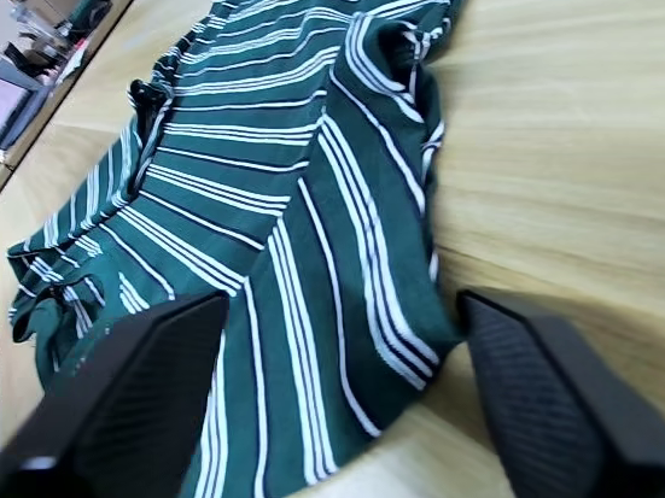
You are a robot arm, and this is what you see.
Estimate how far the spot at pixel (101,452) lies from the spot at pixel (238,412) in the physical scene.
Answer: The spot at pixel (238,412) and the spot at pixel (101,452) sit about 7.5 centimetres from each other.
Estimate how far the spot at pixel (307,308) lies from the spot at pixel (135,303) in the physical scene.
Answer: The spot at pixel (135,303) and the spot at pixel (307,308) sit about 12.4 centimetres from each other.
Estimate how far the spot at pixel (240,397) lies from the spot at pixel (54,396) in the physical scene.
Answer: The spot at pixel (54,396) and the spot at pixel (240,397) sit about 7.7 centimetres from each other.
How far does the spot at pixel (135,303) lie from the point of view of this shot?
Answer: Measured from the camera, the spot at pixel (135,303) is 20.0 centimetres away.
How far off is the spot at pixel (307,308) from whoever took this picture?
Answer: The z-distance from the camera to the spot at pixel (307,308) is 12.5 centimetres.
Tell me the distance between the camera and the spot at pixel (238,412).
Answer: The distance between the lens and the spot at pixel (238,412) is 12.6 centimetres.
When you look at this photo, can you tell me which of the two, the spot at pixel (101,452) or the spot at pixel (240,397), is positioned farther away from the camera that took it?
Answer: Of the spot at pixel (101,452) and the spot at pixel (240,397), the one farther from the camera is the spot at pixel (240,397).
